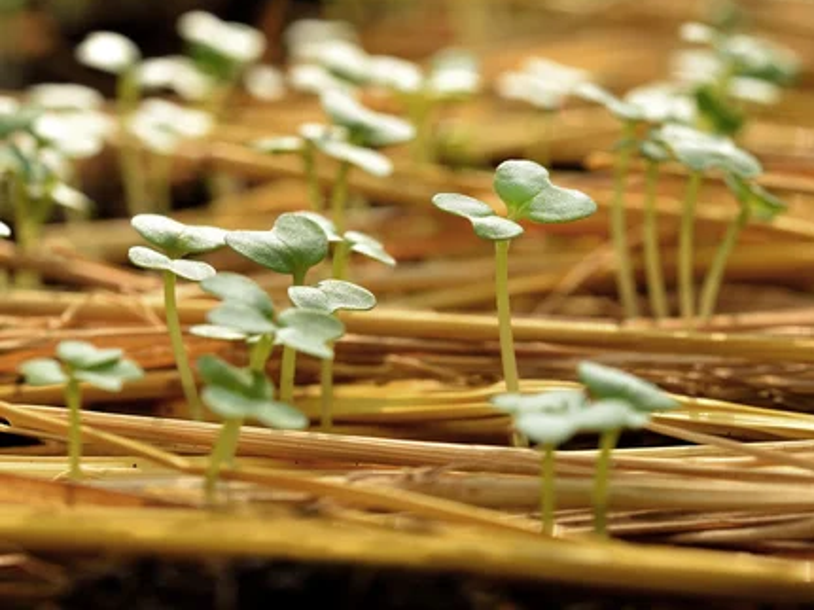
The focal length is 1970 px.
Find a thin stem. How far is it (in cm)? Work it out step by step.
Location: (621, 226)
Edges: (623, 124), (625, 317)
Apparent size = √((625 − 623)² + (317 − 124)²) = 193 px
True size ≈ 3.6 cm
Depth = focal length × true size ÷ apparent size = 1970 × 3.6 ÷ 193 = 36.7 cm
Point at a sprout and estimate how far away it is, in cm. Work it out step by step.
Location: (498, 230)
Edges: (506, 389), (525, 161)
Apparent size = √((525 − 506)² + (389 − 161)²) = 229 px
True size ≈ 3.5 cm
Depth = focal length × true size ÷ apparent size = 1970 × 3.5 ÷ 229 = 30.1 cm
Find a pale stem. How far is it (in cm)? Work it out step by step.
Location: (688, 247)
Edges: (684, 317), (691, 173)
Apparent size = √((691 − 684)² + (317 − 173)²) = 144 px
True size ≈ 2.6 cm
Depth = focal length × true size ÷ apparent size = 1970 × 2.6 ÷ 144 = 35.6 cm
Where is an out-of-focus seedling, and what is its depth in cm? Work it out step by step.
Location: (176, 269)
Edges: (171, 218), (194, 419)
Apparent size = √((194 − 171)² + (419 − 218)²) = 202 px
True size ≈ 3.0 cm
Depth = focal length × true size ÷ apparent size = 1970 × 3.0 ÷ 202 = 29.3 cm
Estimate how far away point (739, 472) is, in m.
0.286
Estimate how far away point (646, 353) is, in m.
0.336
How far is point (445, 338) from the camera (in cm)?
33.9
